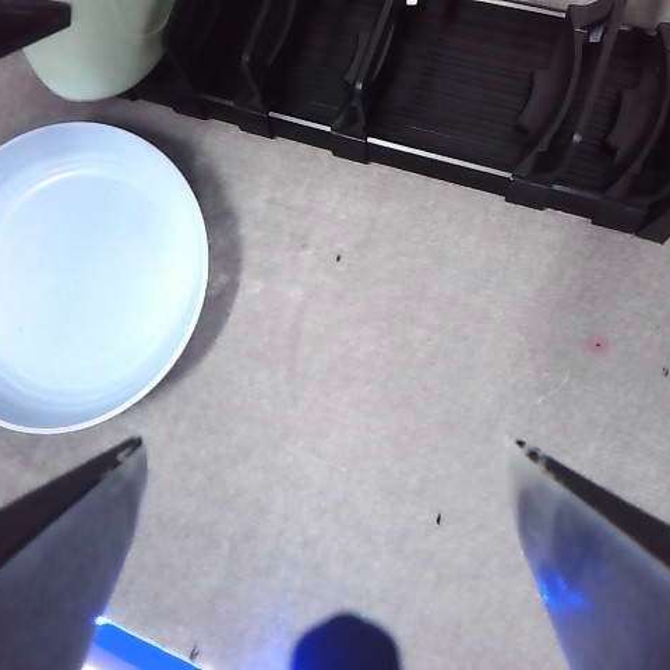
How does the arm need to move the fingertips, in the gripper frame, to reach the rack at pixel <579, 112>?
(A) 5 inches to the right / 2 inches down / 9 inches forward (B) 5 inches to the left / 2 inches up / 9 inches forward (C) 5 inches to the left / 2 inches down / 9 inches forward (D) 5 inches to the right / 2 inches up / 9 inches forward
(D)
